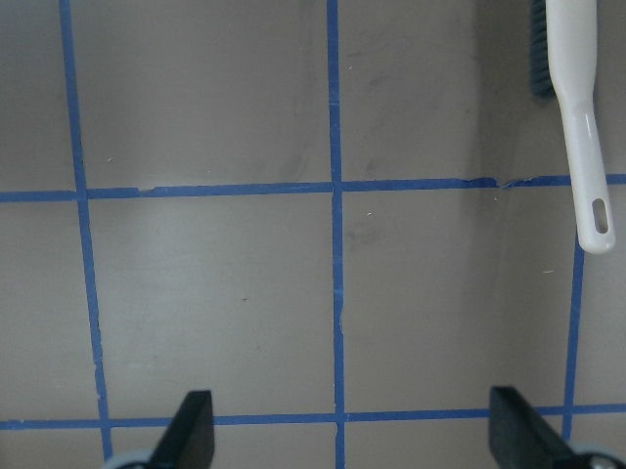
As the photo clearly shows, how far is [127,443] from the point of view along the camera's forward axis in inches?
18.85

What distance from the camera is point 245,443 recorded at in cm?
47.9

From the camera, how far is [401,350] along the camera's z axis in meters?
0.46

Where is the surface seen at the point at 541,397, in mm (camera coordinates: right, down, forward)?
(233, 174, 471)

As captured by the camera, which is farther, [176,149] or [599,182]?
[176,149]

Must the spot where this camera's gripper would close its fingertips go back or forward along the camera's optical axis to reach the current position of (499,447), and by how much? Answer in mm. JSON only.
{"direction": "back", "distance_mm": 22}

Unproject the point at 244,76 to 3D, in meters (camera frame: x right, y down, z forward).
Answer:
(-0.069, -0.144, 0.419)

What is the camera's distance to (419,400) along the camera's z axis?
472 millimetres

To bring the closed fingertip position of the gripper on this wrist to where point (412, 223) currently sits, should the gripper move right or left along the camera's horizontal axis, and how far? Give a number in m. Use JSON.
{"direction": "right", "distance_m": 0.081}

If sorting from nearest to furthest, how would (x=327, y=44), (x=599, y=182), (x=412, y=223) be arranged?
(x=599, y=182), (x=327, y=44), (x=412, y=223)

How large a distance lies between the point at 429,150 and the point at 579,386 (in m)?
0.29

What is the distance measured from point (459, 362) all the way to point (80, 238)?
400 mm

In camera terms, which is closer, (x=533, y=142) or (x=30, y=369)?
(x=533, y=142)

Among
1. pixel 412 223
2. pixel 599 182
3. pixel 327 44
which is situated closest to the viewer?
pixel 599 182

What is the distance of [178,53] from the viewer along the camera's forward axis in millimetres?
415

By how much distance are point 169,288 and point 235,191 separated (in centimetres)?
11.9

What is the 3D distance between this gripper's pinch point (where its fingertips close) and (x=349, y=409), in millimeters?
339

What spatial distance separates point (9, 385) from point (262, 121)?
0.38m

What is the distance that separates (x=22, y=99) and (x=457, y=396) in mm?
517

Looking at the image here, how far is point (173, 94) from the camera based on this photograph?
42.1 cm

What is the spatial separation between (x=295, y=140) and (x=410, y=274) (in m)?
0.17

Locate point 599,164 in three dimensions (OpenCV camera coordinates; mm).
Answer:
(227, -54, 365)

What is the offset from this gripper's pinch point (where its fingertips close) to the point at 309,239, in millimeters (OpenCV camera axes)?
(-20, -52, 284)

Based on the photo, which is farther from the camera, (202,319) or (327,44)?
(202,319)

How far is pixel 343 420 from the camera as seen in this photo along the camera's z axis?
1.559 feet

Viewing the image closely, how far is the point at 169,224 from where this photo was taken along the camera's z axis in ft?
1.45

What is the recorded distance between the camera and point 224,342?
46.1 cm
